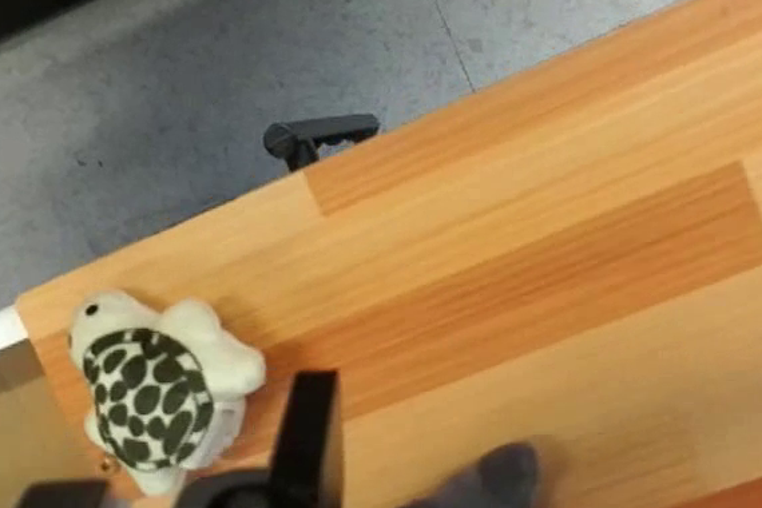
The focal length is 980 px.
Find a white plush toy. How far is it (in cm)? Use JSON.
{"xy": [171, 370], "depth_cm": 28.5}
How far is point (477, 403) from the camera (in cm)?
30.0
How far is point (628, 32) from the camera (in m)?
0.279
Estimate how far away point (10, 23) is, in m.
0.845
